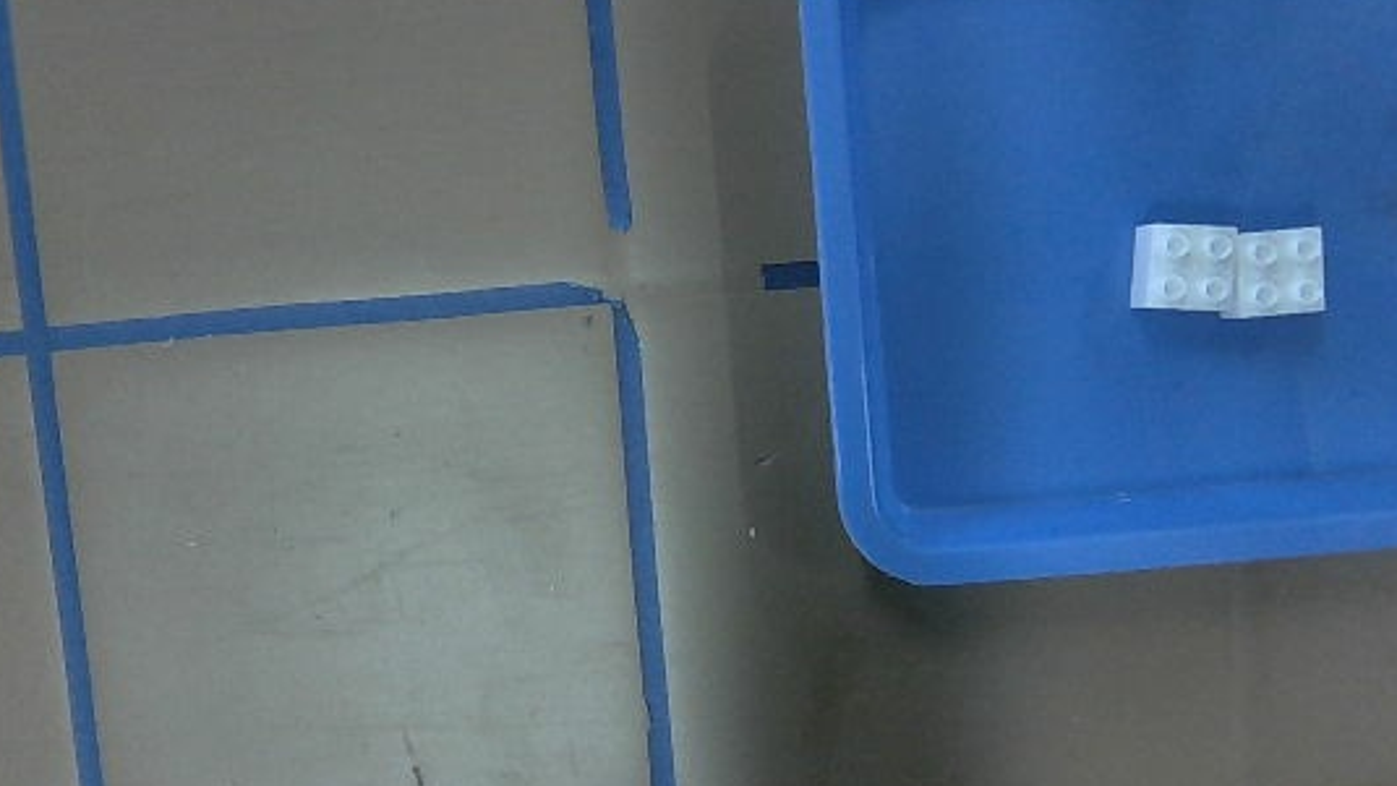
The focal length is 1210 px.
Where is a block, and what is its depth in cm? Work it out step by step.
Position in the image: (1184, 259)
Endpoints: (1134, 267), (1233, 267)
Span in pixels = 1233 − 1134 = 99 px
Physical span ≈ 3.6 cm
Distance from the camera = focal length × physical span ÷ span in pixels = 1210 × 3.6 ÷ 99 = 44.0 cm
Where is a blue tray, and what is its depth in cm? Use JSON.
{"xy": [1069, 50], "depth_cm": 47.4}
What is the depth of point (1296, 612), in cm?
49.2
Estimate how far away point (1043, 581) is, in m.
0.49
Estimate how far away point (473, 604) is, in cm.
50.2
